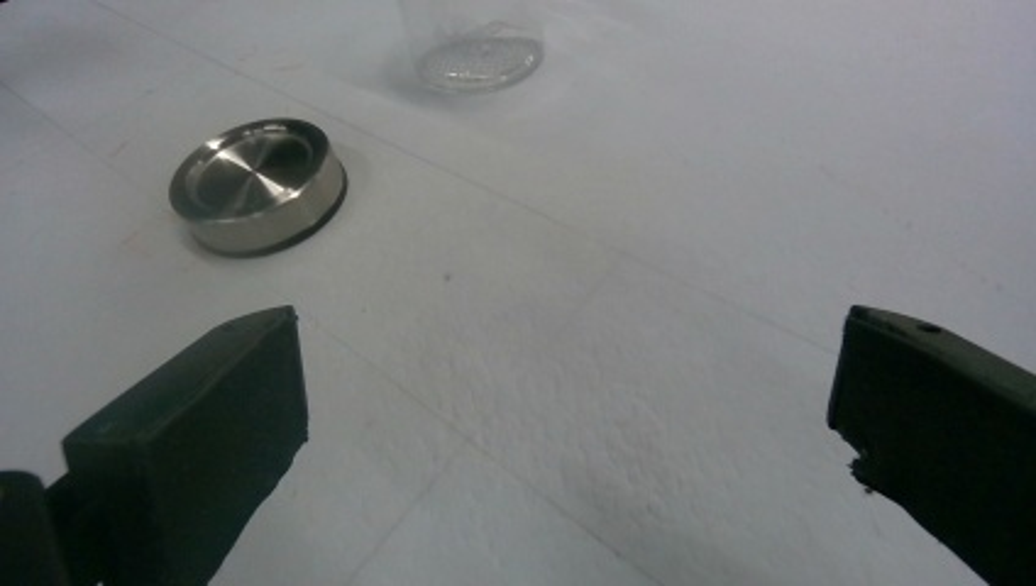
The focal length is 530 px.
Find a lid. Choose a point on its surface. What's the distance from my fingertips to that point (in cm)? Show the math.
Where the fingertips would meet: pixel (558, 333), depth: about 11.2 cm
Lid: pixel (257, 184), depth: about 22.8 cm
Ahead = object depth - fingertip depth = 22.8 - 11.2 = 11.6 cm
Right of the fingertips: about -12.0 cm
Down from the fingertips: about -5.6 cm
Total distance = sqrt(ahead^2 + right^2 + down^2) = sqrt(11.6^2 + (-12.0)^2 + (-5.6)^2) = 17.6 cm
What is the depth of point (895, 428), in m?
0.08
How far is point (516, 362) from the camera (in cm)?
18.1
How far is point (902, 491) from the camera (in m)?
0.08
